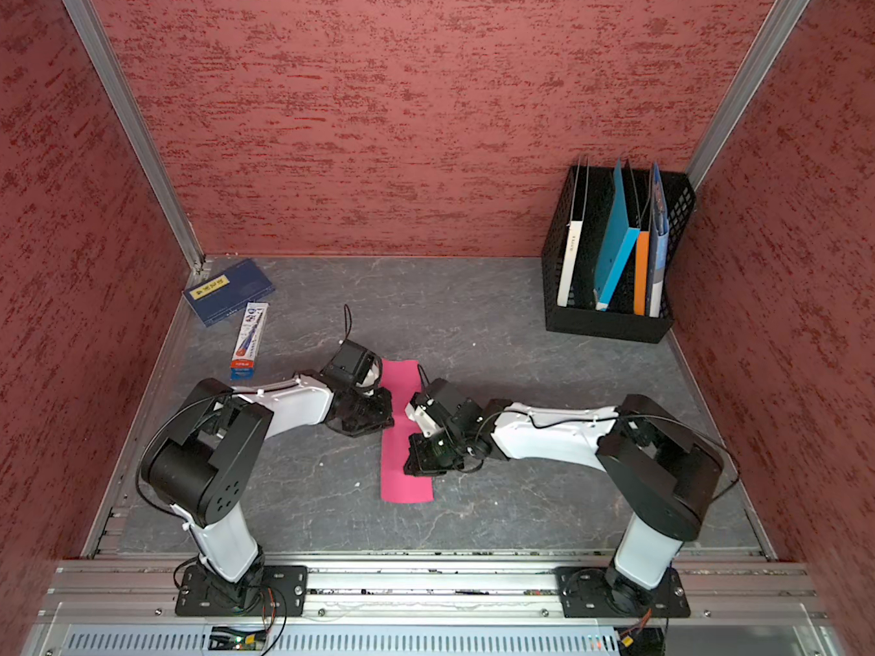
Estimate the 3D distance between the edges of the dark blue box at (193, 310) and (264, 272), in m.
0.191
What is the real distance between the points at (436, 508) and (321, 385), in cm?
34.3
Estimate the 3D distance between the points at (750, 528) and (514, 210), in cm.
78.6
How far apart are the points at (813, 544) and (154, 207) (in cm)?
142.0
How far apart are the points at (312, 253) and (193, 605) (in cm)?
81.1
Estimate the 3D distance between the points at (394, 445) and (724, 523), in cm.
59.8
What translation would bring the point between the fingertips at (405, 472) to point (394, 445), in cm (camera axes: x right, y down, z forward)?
-2.1, -4.6, 1.6
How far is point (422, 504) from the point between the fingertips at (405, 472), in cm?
6.3
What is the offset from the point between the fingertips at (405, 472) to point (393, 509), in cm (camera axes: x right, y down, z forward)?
-2.2, 5.6, -3.0
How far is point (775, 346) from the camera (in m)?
0.843
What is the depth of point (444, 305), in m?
1.140
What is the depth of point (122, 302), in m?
0.950
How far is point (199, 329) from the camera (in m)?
1.083
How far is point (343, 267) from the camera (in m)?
1.219
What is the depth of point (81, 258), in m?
0.824
